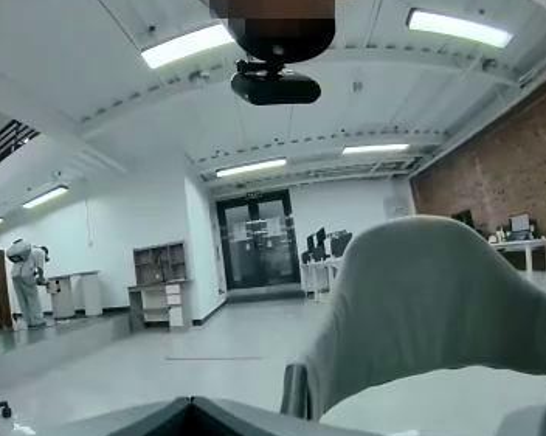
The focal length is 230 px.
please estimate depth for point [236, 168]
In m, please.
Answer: 4.02
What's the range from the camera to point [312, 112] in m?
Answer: 3.66
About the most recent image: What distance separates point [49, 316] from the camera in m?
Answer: 2.63
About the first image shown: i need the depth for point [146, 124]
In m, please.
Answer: 2.90
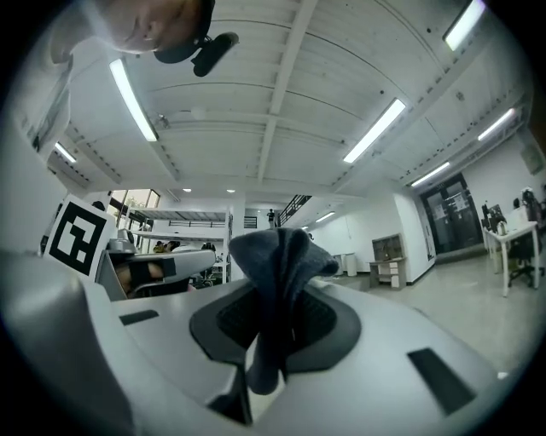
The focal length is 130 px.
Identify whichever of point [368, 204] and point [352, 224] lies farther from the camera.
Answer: point [352, 224]
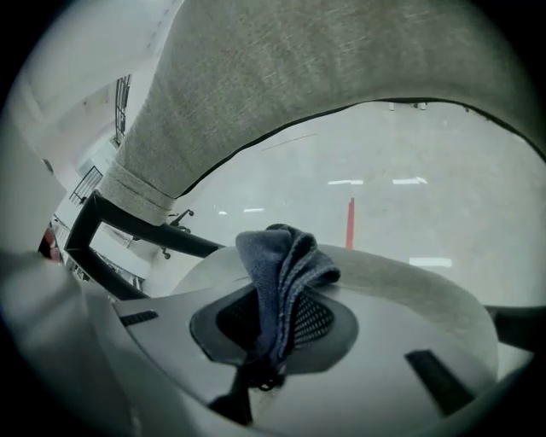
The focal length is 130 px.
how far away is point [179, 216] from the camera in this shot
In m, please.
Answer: 1.40
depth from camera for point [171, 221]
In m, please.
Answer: 1.36
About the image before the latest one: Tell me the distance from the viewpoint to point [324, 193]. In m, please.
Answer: 3.25
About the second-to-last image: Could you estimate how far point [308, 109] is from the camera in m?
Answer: 1.44
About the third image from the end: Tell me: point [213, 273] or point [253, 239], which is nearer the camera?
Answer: point [213, 273]
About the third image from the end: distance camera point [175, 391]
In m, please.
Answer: 1.11
